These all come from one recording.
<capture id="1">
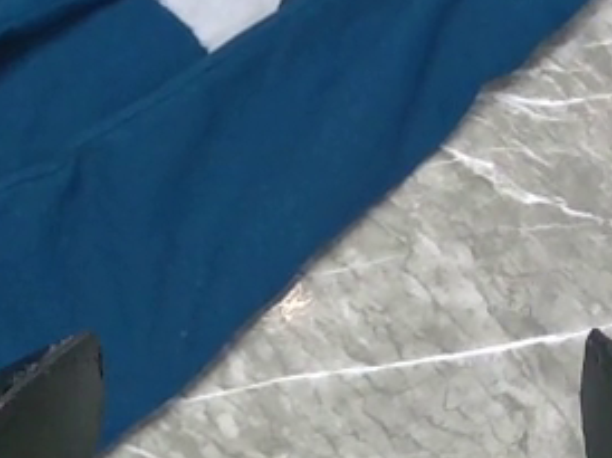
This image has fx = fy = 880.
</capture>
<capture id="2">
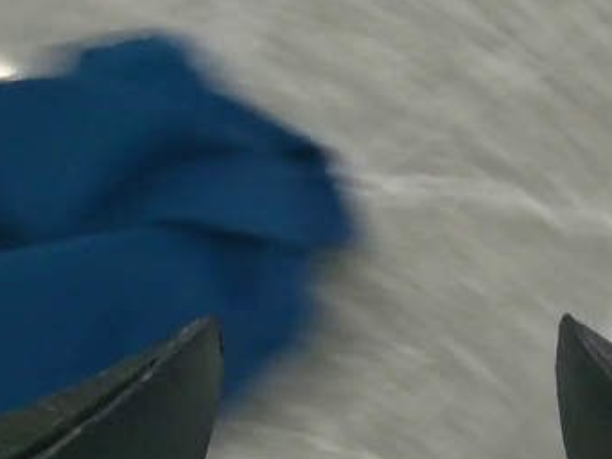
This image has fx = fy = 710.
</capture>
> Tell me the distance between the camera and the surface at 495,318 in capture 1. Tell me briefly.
Maybe 34.5 cm.
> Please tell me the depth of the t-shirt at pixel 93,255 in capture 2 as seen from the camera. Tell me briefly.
Close to 31.1 cm.
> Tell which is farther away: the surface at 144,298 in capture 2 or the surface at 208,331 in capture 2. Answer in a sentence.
The surface at 144,298 in capture 2 is more distant.
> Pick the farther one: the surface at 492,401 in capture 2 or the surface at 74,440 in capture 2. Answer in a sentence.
That's the surface at 492,401 in capture 2.
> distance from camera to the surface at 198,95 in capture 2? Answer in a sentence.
Its depth is about 34.4 cm.
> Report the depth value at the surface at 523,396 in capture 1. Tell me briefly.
About 33.6 cm.
